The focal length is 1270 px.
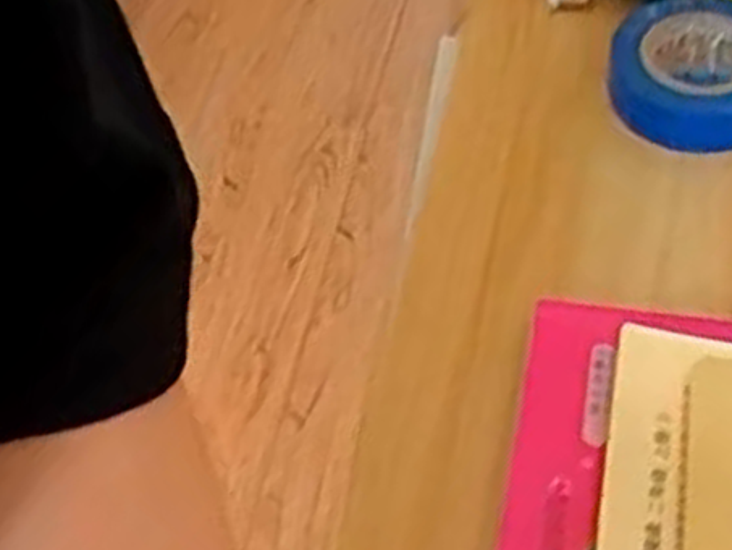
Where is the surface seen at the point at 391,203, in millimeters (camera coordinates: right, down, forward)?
(37, -98, 1758)

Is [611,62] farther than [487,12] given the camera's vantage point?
No

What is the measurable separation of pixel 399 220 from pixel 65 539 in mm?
1528

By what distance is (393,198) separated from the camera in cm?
176.7

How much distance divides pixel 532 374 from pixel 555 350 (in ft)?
0.037

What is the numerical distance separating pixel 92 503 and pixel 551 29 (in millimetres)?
329

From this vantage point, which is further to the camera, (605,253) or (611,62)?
(611,62)

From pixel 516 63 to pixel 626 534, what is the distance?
226 mm

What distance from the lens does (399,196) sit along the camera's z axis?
69.19 inches

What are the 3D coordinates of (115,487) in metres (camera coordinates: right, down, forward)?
(-0.049, 0.042, 0.250)

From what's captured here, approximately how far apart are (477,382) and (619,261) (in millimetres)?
67

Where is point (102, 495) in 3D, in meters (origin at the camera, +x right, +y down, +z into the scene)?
(-0.051, 0.043, 0.248)

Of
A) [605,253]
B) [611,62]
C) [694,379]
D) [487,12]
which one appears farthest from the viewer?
[487,12]

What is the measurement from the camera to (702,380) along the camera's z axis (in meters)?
0.373

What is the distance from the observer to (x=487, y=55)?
0.520m

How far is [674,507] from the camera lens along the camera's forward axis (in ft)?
1.131

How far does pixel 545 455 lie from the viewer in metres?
0.373

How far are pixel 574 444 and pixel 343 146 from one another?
1485 mm

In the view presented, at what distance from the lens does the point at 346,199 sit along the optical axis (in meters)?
1.819

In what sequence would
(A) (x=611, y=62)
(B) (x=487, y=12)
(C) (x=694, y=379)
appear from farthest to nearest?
(B) (x=487, y=12)
(A) (x=611, y=62)
(C) (x=694, y=379)

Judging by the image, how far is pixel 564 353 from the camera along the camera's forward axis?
0.396 meters

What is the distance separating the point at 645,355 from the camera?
38.0 centimetres
